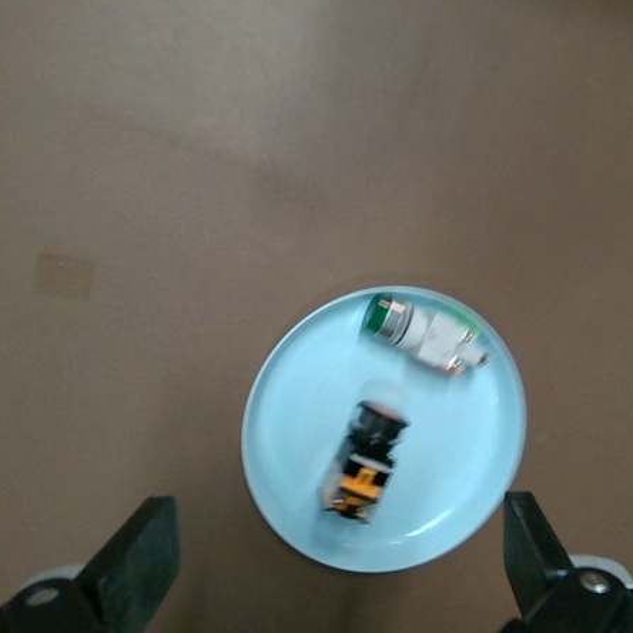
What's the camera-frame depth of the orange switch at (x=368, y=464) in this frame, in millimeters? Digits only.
332
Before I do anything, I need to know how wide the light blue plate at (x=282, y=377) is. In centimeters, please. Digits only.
18.7
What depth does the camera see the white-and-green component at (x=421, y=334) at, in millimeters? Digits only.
337
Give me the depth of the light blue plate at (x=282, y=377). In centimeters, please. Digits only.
34.6
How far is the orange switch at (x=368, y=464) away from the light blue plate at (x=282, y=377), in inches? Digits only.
3.0
